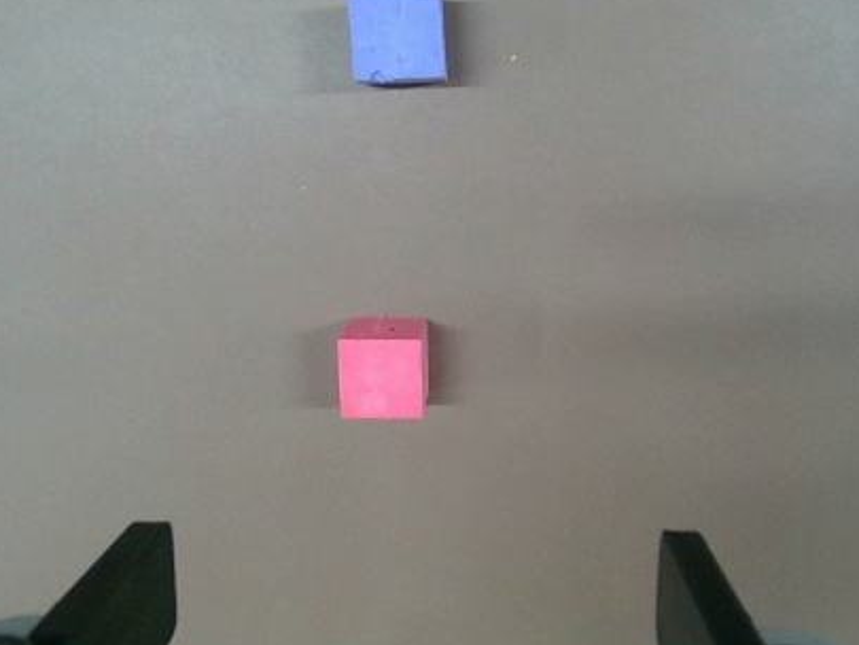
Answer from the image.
Q: If your eyes travel down the frame, which of the pinkish-red cube at pixel (384, 351) or the purple-blue cube at pixel (393, 22) is the final one they meet?
A: the pinkish-red cube
Q: If this photo were flipped vertically, would the pinkish-red cube at pixel (384, 351) appear on the left or right side of the gripper?
A: left
